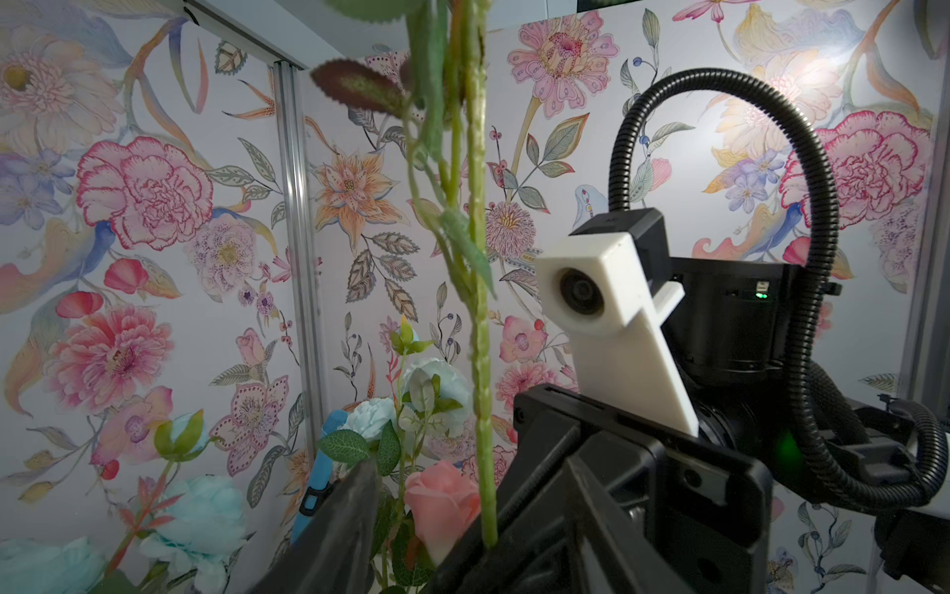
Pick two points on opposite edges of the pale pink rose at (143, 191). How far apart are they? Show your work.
Actual size ≈ 14.1 cm
Edges: (143, 243), (145, 136)
Size in pixels = √((145 − 143)² + (243 − 136)²) = 107 px
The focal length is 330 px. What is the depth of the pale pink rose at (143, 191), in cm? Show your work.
Depth = focal length × actual size ÷ size in pixels = 330 × 14.1 ÷ 107 = 43.5 cm
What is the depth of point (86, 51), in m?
0.408
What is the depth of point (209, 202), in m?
0.551
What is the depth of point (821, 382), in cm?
17.0
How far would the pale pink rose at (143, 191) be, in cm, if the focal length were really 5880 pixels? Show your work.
Depth = focal length × actual size ÷ size in pixels = 5880 × 14.1 ÷ 107 = 774.8 cm
